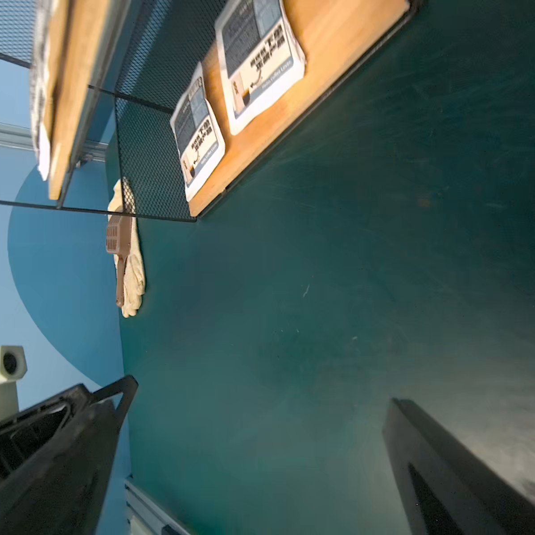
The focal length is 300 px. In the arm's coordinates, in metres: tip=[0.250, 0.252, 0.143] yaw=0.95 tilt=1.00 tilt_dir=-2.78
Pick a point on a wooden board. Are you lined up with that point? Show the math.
Wooden board: pixel (337, 28)
Going straight down, the gripper lands at: (435, 351)
Error right in the picture ≈ -0.055 m
Error up in the picture ≈ 0.206 m
Picture right, in the arm's axes = (cos(yaw), sin(yaw)) = (cos(0.95), sin(0.95)) = (0.582, 0.813)
Picture up, in the arm's axes = (-sin(yaw), cos(yaw)) = (-0.813, 0.582)
Move = error right * picture right + error up * picture up = -0.055 * (0.582, 0.813) + 0.206 * (-0.813, 0.582) = (-0.199, 0.075) m
Goal = tip + move = (0.250, 0.252) + (-0.199, 0.075) = (0.051, 0.327) m
Length of the move = sqrt((-0.199)^2 + 0.075^2) = 0.213 m
Lined up (within 0.02 m)? 0.213 >= 0.02, so no
